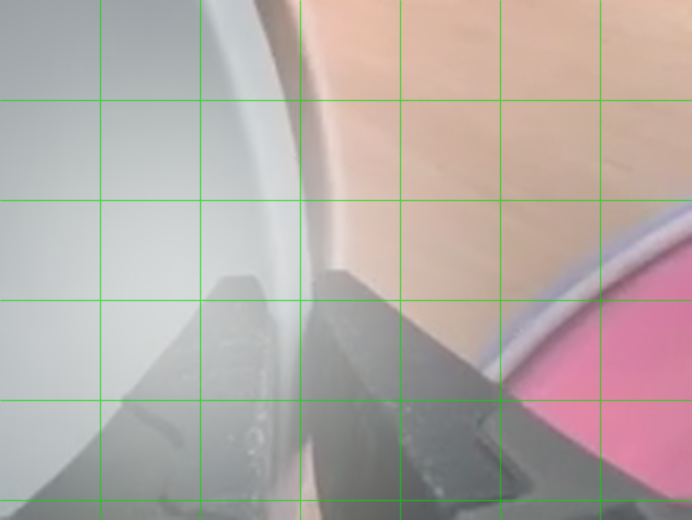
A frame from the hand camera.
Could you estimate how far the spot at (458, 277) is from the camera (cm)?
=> Around 18.4cm.
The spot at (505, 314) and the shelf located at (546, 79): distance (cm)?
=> Estimated: 4.1cm.
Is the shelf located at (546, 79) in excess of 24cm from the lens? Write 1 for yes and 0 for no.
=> 0
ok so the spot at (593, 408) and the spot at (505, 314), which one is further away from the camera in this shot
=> The spot at (505, 314).
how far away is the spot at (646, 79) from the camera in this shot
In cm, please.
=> Roughly 17.9cm.
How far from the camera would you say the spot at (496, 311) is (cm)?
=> 18.4cm or so.
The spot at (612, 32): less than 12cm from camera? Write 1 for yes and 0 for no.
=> 0
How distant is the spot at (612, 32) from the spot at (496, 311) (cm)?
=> I get 5.2cm.
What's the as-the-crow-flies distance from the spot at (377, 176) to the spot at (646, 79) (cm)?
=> Estimated: 4.8cm.
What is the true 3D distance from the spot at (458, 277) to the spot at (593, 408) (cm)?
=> Looks like 4.1cm.
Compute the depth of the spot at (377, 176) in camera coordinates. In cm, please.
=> Looks like 18.4cm.
